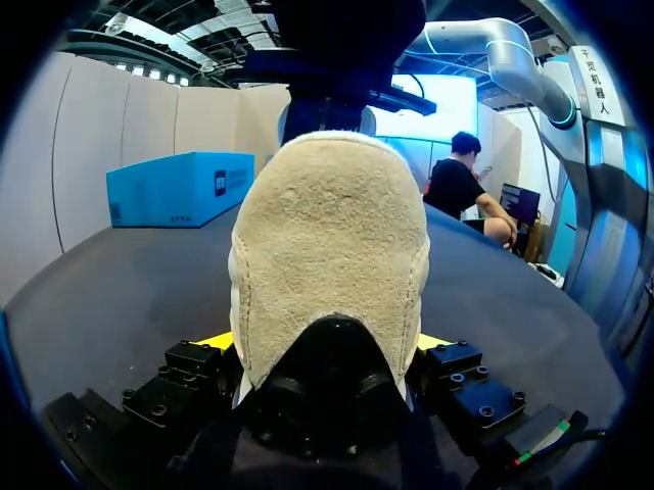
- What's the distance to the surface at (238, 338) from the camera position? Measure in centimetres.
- 6.8 centimetres
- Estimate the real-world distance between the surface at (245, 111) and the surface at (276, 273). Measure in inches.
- 114.5 inches
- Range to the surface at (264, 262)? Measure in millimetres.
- 65 millimetres
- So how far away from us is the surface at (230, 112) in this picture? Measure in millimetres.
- 2107 millimetres
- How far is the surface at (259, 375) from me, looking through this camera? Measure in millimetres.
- 64 millimetres
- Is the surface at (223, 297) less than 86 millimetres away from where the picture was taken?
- no
